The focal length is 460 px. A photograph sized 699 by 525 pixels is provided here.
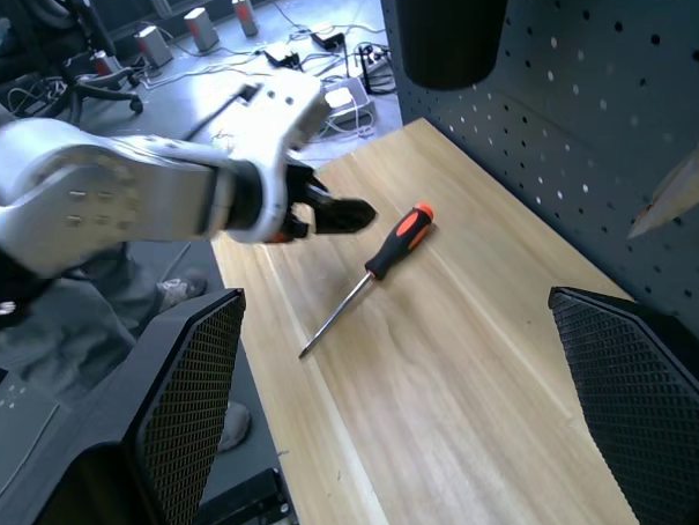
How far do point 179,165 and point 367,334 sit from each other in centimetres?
20.1

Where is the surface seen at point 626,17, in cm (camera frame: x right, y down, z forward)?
(14.2, -12.5, 23.0)

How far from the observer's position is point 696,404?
0.204 ft

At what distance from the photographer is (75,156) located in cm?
20.7

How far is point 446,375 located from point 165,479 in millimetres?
295

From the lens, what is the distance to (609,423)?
0.082 meters

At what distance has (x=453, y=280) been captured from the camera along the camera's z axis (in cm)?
38.9

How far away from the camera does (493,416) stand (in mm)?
310

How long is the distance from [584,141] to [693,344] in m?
0.280

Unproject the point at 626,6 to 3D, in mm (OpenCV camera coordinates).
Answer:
(140, -129, 227)

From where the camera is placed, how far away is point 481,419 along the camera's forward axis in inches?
12.24

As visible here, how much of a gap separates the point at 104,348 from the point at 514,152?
76.6cm

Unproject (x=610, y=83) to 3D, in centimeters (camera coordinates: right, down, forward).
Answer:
(15.2, -10.4, 26.1)

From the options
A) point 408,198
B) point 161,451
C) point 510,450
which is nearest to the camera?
point 161,451

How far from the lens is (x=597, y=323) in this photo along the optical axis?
0.279ft

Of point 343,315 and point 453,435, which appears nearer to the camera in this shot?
point 453,435

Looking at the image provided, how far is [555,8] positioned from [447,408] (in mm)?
266

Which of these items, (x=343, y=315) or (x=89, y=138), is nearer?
(x=89, y=138)

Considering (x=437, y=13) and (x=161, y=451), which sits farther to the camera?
(x=437, y=13)

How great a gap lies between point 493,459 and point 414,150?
335 mm

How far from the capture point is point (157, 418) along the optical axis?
0.207ft

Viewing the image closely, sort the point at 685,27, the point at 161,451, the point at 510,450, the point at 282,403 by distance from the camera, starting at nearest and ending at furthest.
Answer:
the point at 161,451
the point at 685,27
the point at 510,450
the point at 282,403

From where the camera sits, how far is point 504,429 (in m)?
0.303
